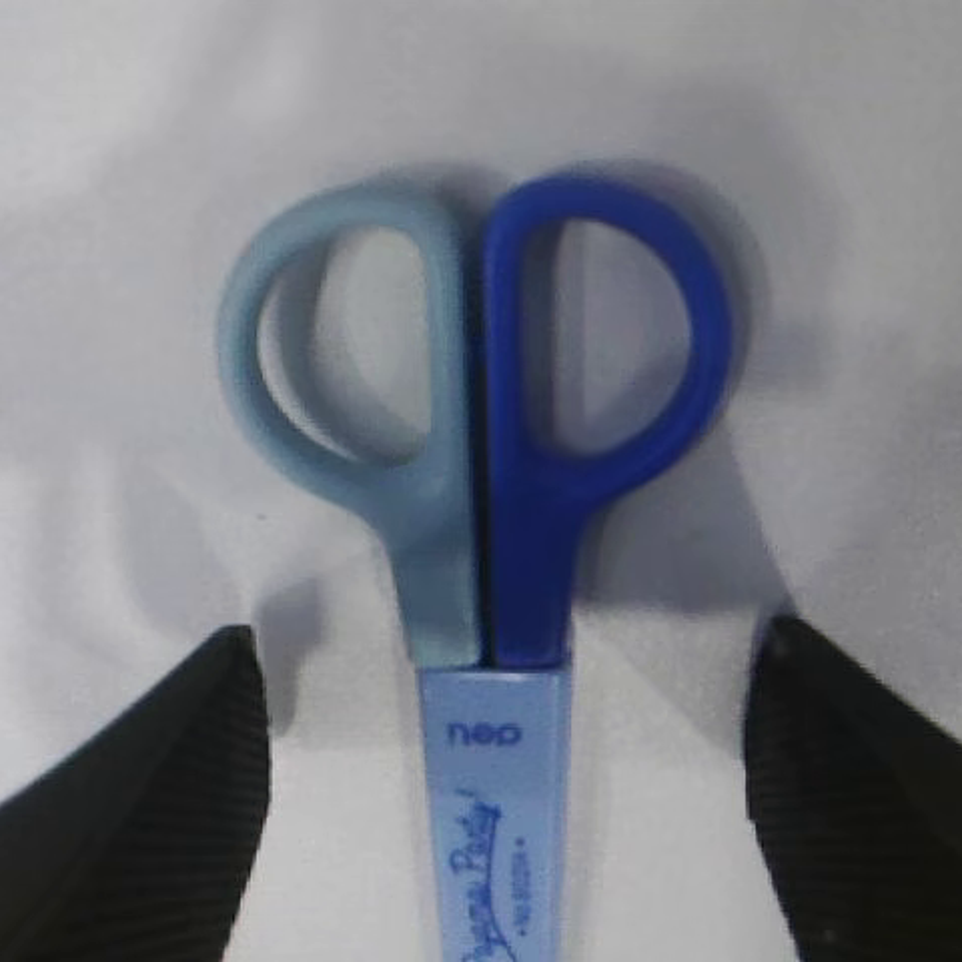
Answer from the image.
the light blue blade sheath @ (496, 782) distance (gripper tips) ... 0.6 inches
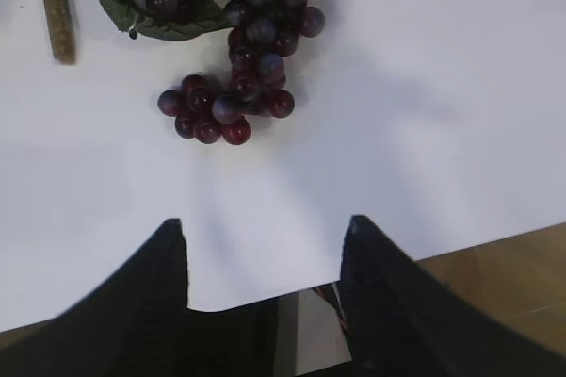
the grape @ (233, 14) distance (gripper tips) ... 7.7 inches
